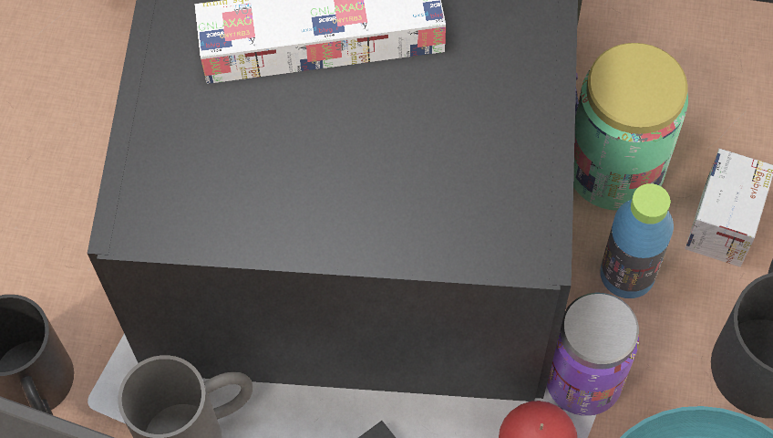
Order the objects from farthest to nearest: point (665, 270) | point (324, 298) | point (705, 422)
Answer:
1. point (665, 270)
2. point (705, 422)
3. point (324, 298)

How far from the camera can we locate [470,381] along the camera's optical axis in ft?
3.885

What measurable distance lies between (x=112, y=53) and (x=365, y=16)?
0.401m

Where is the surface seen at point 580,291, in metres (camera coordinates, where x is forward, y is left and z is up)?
(1.261, -0.171, -0.064)

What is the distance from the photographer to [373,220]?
1.035 meters

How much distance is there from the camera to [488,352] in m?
1.123

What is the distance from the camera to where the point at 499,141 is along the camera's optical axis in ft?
3.487

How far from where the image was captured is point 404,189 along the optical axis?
3.431 feet

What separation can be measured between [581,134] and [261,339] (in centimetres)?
32.9

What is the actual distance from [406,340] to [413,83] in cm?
20.1

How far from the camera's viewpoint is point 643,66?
119.0cm

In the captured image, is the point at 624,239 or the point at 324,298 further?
the point at 624,239

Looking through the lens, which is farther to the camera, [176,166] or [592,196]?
[592,196]

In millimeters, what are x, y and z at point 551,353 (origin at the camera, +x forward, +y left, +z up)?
(1124, -130, -106)

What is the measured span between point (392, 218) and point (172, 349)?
250 mm

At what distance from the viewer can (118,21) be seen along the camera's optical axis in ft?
4.591

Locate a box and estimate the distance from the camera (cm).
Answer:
[312, 34], 106.3 cm

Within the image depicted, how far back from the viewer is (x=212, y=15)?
3.515ft
